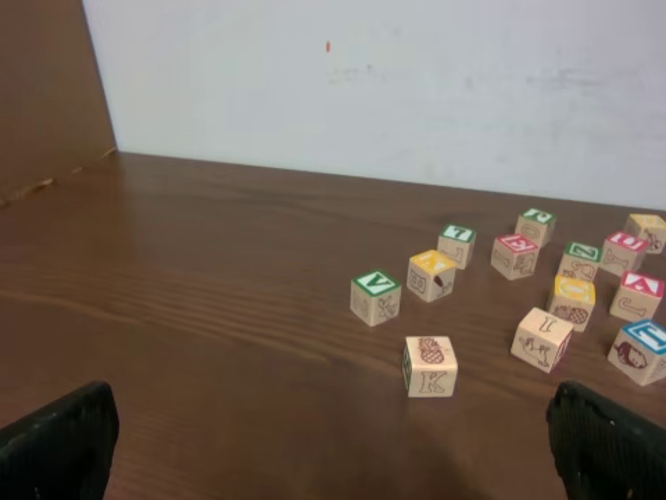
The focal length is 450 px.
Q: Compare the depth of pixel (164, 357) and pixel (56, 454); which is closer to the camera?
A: pixel (56, 454)
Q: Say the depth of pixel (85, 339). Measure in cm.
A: 35.0 centimetres
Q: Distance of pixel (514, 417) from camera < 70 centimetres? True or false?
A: true
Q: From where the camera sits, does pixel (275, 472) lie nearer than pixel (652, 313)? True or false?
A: true
